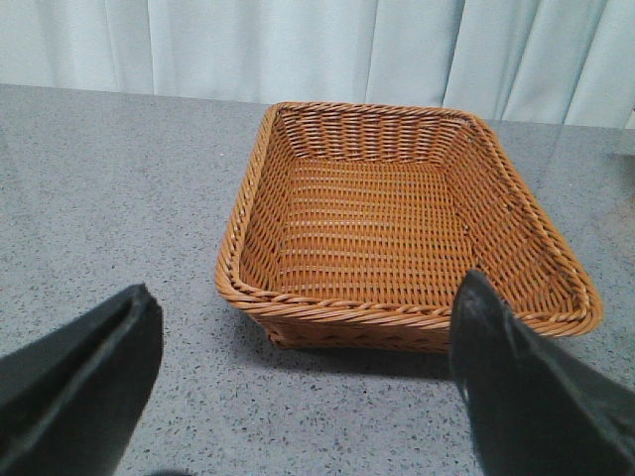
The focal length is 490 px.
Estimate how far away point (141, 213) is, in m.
0.465
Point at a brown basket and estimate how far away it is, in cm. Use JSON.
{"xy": [369, 205], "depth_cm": 48.4}
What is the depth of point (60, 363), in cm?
7.2
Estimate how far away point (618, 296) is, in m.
0.411
